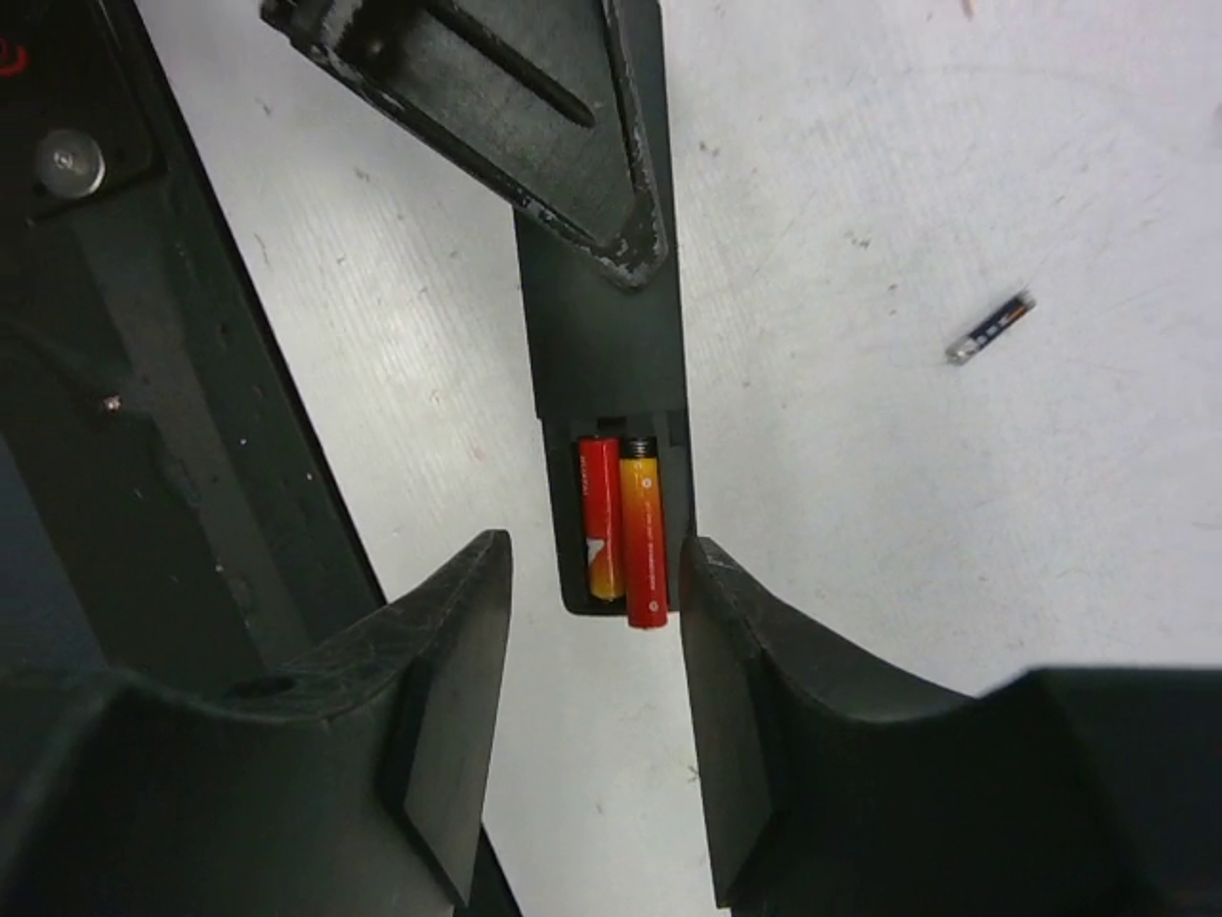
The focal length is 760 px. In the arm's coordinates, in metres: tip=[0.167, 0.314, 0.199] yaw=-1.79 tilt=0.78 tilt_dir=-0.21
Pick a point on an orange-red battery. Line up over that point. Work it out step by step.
Orange-red battery: at (596, 453)
Going straight down, the gripper lands at: (595, 516)
Gap right in the image ≈ 0.000 m
Gap up in the image ≈ 0.016 m
Image right, in the arm's axes = (cos(yaw), sin(yaw)) = (cos(-1.79), sin(-1.79)) = (-0.217, -0.976)
Image up, in the arm's axes = (-sin(yaw), cos(yaw)) = (0.976, -0.217)
Move = gap right × image right + gap up × image up = 0.000 × (-0.217, -0.976) + 0.016 × (0.976, -0.217) = (0.016, -0.003) m
Target = tip + move = (0.167, 0.314) + (0.016, -0.003) = (0.183, 0.311) m
Distance to move = √(0.016² + (-0.003)²) = 0.016 m
Lined up to begin with (within 0.02 m)? 0.016 < 0.02, so yes
